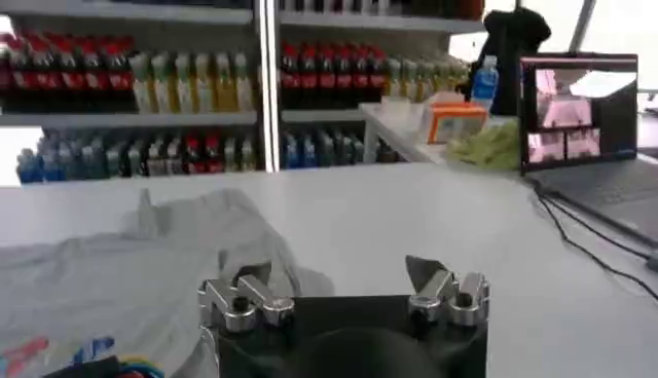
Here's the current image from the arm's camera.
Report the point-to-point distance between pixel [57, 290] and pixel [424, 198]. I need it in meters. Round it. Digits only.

0.52

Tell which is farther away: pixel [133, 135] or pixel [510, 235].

pixel [133, 135]

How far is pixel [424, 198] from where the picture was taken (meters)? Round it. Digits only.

0.60

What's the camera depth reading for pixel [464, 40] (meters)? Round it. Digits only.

1.67

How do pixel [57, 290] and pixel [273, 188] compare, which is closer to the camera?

pixel [57, 290]

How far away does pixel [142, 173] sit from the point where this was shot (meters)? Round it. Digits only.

1.34

